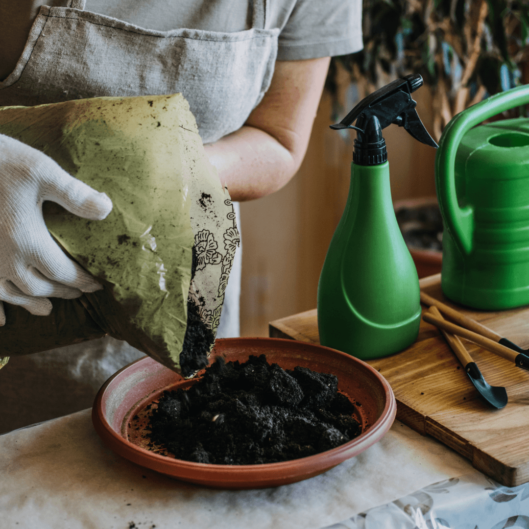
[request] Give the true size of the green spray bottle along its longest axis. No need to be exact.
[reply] Roughly 28 centimeters
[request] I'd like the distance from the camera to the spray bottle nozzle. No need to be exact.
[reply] Roughly 83 centimeters
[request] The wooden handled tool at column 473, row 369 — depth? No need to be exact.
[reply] Roughly 83 centimeters
